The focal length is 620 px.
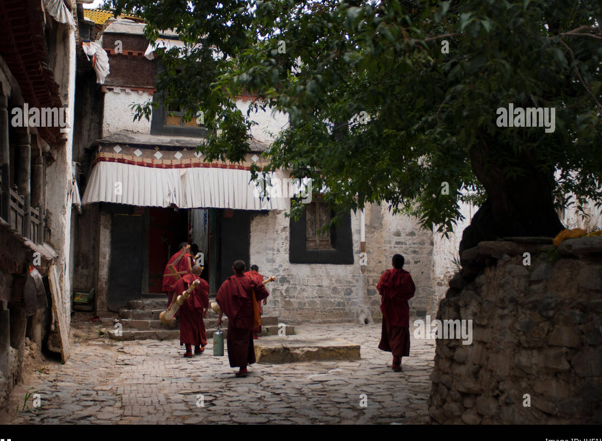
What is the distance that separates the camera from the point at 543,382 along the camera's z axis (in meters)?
4.22

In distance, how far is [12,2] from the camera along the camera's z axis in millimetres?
5295

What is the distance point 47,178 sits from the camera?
10.6 m

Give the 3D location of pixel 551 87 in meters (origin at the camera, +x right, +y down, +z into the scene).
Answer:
(1.94, -1.03, 4.87)

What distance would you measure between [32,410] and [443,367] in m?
4.16

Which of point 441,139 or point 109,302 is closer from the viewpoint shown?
point 441,139

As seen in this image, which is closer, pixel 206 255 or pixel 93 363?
pixel 93 363

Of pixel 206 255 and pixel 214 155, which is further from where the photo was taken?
pixel 206 255

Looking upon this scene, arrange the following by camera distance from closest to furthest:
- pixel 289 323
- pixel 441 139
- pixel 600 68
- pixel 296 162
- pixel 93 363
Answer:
pixel 600 68, pixel 441 139, pixel 296 162, pixel 93 363, pixel 289 323

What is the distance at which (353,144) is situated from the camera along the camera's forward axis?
19.2 ft

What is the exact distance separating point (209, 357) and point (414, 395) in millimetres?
4368

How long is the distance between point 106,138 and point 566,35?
38.8 ft

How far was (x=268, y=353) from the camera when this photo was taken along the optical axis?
974 centimetres

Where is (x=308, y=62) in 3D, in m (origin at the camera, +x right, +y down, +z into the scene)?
(0.05, -1.15, 4.52)

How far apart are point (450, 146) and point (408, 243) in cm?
1167

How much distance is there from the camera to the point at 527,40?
329 centimetres

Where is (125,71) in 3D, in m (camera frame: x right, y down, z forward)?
(-4.12, -3.50, 14.45)

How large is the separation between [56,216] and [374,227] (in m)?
8.82

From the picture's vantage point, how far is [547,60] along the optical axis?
3.51 m

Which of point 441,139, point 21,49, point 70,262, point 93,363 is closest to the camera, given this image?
point 441,139

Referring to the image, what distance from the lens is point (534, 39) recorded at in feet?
11.1

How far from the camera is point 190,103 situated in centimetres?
623

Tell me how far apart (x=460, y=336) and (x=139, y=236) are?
10.2m
